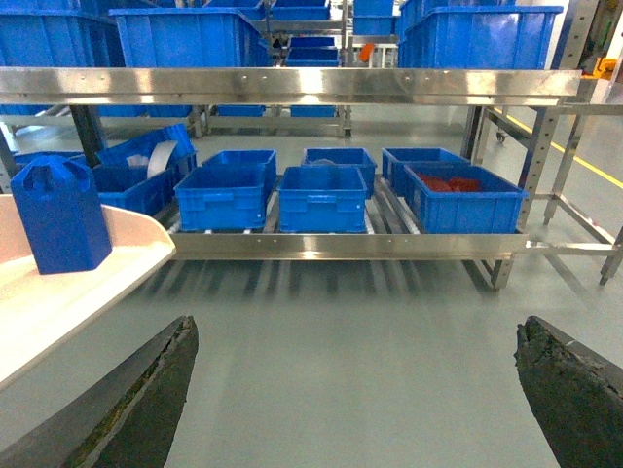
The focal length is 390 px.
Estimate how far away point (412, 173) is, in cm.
162.3
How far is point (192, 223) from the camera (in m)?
1.47
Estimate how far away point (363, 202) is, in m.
1.41
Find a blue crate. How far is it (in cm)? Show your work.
Position in the image: (321, 197)
Edge pixels: (279, 199), (365, 199)
Apparent span = 365 - 279 = 86 px
Physical span ≈ 30.9 cm
Depth = focal length · physical span / apparent span = 390 · 30.9 / 86 = 140.1 cm
